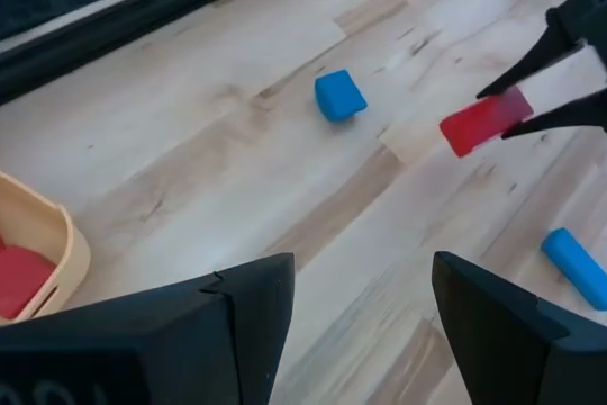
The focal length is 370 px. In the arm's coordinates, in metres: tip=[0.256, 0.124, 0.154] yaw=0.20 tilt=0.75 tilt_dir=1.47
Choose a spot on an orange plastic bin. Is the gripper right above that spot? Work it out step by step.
Orange plastic bin: at (45, 243)
Spot straight below the gripper: (284, 313)
Gap right in the image ≈ -0.155 m
Gap up in the image ≈ 0.039 m
Image right, in the arm's axes = (cos(yaw), sin(yaw)) = (cos(0.20), sin(0.20)) = (0.980, 0.199)
Image up, in the arm's axes = (-sin(yaw), cos(yaw)) = (-0.199, 0.980)
Move = gap right × image right + gap up × image up = -0.155 × (0.980, 0.199) + 0.039 × (-0.199, 0.980) = (-0.160, 0.007) m
New position = tip + move = (0.256, 0.124) + (-0.160, 0.007) = (0.096, 0.131) m
Length of the move = √((-0.160)² + 0.007²) = 0.160 m
Lined up (within 0.02 m)? 0.160 ≥ 0.02, so no
